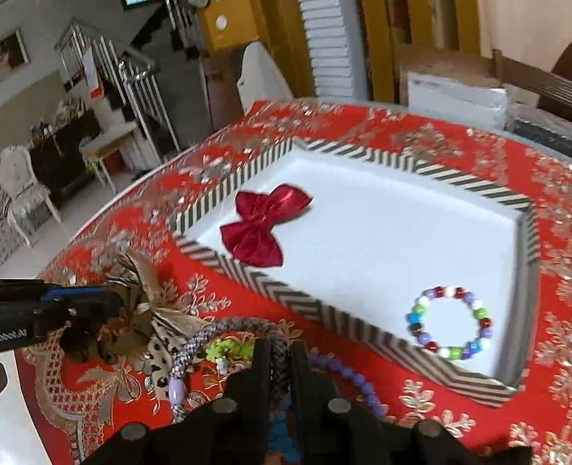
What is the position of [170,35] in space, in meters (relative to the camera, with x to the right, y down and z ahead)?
(-1.485, -2.721, 3.064)

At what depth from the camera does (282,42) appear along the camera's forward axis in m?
1.08

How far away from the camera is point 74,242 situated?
395 mm

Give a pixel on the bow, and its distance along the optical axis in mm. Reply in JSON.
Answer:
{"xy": [154, 319], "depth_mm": 197}

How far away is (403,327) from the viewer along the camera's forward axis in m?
0.20

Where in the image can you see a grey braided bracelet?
(217, 333)

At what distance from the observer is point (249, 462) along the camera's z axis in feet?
0.20

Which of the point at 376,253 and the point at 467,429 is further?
the point at 376,253

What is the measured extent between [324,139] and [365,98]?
918mm

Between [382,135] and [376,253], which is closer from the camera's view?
[376,253]

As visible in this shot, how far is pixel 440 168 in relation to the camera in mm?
300

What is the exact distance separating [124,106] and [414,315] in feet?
9.89

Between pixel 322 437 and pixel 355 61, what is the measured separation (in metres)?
1.32

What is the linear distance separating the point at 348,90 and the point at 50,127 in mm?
3435

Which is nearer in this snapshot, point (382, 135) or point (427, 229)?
point (427, 229)

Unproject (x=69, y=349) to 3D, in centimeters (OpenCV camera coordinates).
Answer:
(-15.9, 8.0, 15.8)

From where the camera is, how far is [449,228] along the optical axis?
0.882 feet

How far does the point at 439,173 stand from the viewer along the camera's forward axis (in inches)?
11.97

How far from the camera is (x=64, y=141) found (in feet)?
8.35
